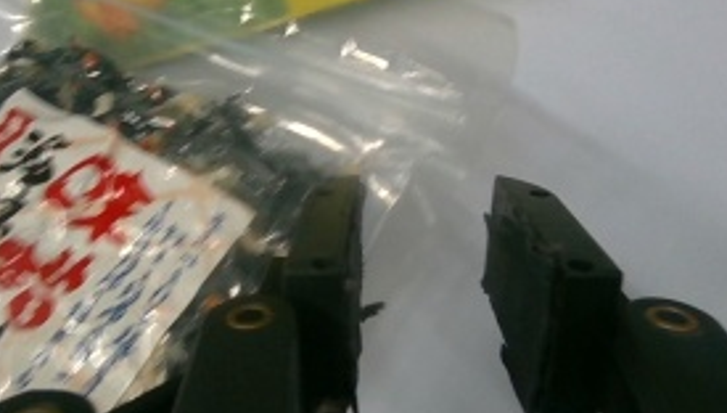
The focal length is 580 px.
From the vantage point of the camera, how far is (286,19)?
0.206 m

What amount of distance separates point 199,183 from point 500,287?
0.318ft

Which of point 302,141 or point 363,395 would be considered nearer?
point 363,395

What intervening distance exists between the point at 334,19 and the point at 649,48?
0.364 feet

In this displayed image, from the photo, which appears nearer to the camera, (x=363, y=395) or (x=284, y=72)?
(x=363, y=395)

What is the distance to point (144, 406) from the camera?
68 millimetres

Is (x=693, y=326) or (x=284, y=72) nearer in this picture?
(x=693, y=326)

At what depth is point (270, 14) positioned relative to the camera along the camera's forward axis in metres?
0.207

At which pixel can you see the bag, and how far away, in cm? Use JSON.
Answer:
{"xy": [9, 268], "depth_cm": 15.2}

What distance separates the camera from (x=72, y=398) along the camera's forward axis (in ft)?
0.204

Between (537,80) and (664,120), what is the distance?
4.1 centimetres

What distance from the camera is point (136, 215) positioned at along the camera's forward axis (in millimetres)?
156

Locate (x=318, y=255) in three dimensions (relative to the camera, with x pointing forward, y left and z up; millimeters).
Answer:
(81, 6, -7)

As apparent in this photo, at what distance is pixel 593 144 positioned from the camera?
17.7 cm

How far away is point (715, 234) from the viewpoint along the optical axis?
0.160 metres

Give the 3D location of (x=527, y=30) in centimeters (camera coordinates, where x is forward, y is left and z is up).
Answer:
(20.1, -5.8, 6.2)

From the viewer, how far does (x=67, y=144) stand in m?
0.170
